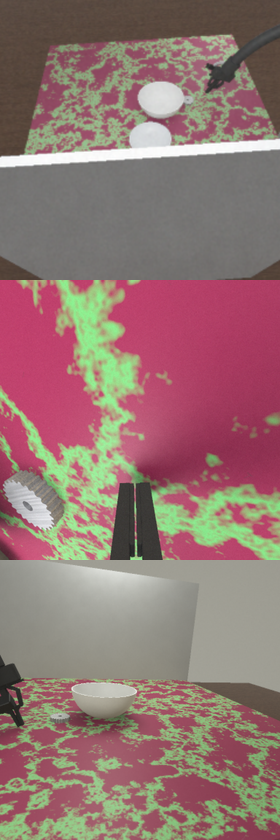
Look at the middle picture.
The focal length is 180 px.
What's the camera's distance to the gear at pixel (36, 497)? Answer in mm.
132
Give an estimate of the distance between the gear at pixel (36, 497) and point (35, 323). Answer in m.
0.119
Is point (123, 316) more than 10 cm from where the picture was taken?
no
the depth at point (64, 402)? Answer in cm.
9.7
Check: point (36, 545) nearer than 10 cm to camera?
no
